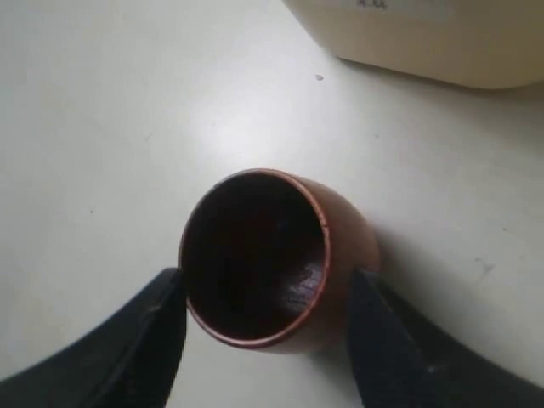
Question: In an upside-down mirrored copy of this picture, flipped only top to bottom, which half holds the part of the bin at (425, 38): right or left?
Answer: Right.

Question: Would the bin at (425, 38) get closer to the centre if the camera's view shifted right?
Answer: Yes.

